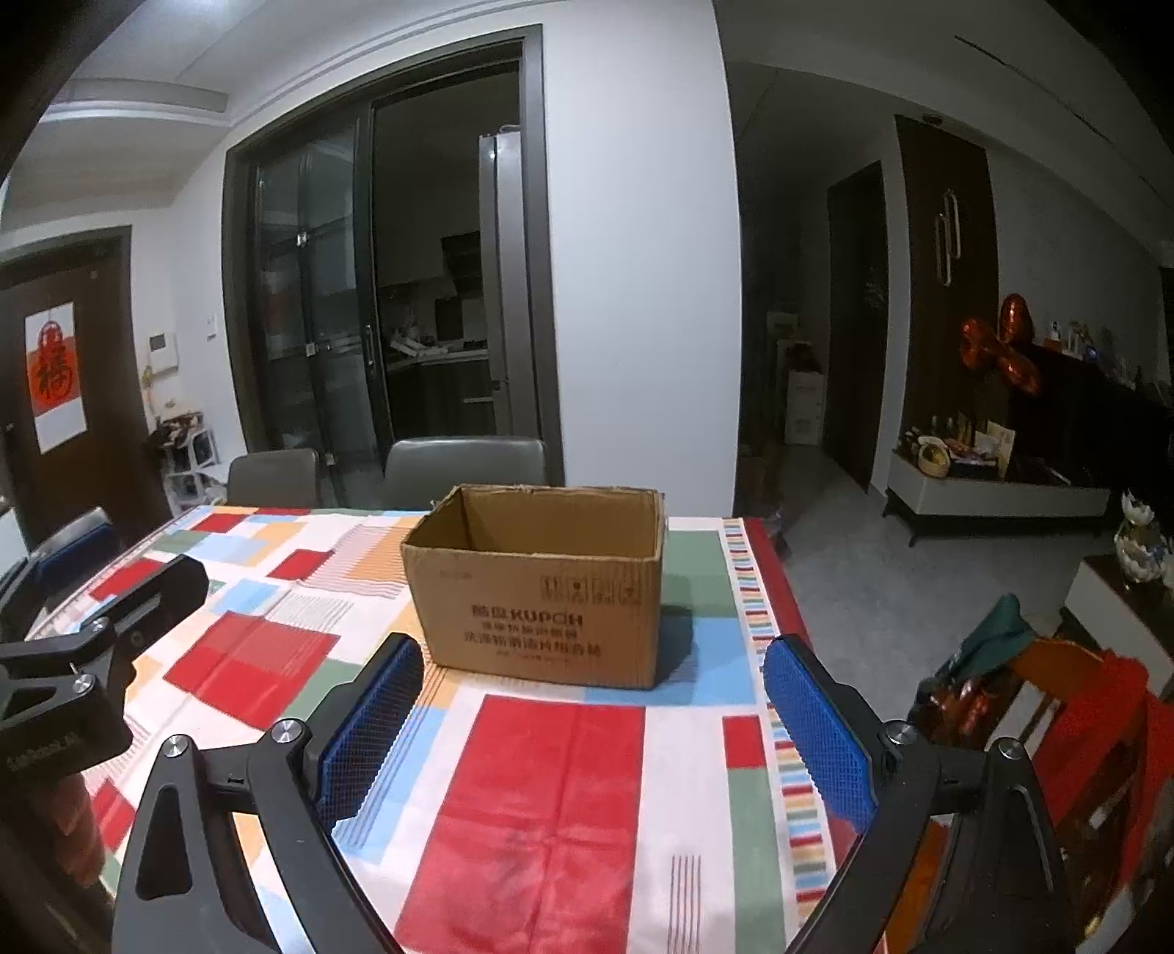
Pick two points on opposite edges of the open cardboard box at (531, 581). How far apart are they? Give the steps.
Physical size: about 20.7 cm
Edge pixels: (527, 680), (536, 485)
Size in pixels = sqrt((536 - 527)^2 + (680 - 485)^2) = 195 px
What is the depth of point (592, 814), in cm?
29.0
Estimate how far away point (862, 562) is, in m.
1.828
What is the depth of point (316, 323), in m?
1.529
